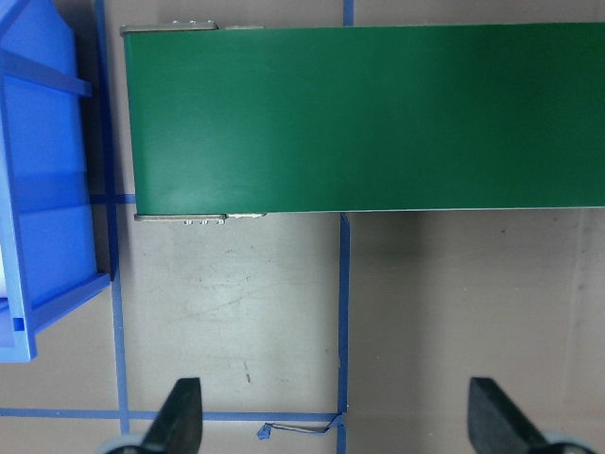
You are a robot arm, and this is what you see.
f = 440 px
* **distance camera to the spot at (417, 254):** 45 cm
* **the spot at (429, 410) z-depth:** 48 cm
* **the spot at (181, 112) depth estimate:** 37 cm
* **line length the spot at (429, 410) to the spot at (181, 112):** 40 cm
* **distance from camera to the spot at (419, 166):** 37 cm
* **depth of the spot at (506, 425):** 12 cm
